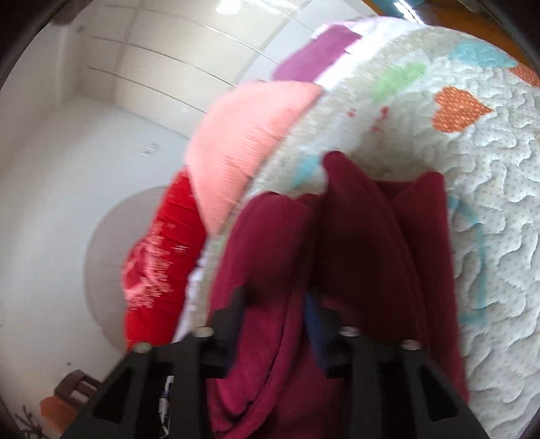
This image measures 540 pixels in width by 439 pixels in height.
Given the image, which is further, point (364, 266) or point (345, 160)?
point (345, 160)

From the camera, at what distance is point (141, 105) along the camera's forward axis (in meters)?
1.551

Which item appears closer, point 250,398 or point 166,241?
point 250,398

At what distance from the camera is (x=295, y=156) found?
0.314 metres

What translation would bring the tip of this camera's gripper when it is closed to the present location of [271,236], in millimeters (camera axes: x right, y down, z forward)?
(-1, -38, 2)

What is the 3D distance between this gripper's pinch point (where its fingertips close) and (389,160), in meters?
0.144

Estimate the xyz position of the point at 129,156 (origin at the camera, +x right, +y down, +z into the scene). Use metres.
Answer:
(-1.356, -0.789, 1.540)

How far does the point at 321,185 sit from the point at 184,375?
21.9cm

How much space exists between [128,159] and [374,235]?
213.8 cm

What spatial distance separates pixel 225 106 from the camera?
402 millimetres

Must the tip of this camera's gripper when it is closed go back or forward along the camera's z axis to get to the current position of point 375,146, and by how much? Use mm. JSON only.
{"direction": "forward", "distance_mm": 34}

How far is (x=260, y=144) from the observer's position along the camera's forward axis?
38.7 centimetres

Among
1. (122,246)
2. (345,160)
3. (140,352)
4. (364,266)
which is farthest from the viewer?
(122,246)

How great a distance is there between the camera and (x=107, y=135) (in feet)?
4.661

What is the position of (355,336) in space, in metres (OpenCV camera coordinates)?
(0.033, 0.038, 0.071)

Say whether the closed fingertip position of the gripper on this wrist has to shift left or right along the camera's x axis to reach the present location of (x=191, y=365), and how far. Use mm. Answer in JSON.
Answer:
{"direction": "left", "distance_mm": 28}

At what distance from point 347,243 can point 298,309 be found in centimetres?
5.1

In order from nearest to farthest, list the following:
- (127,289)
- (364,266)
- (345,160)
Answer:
(364,266), (345,160), (127,289)

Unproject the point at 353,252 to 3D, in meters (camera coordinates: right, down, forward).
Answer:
(0.050, 0.008, 0.120)

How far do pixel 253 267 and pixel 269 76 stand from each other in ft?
6.052

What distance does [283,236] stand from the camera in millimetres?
128

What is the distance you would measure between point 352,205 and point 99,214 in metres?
1.828

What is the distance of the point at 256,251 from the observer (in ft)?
0.429

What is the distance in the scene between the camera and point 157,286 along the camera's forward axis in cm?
53.3

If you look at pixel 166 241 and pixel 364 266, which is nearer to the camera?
pixel 364 266

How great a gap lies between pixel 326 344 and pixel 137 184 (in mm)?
1963

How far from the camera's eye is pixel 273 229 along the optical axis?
0.436ft
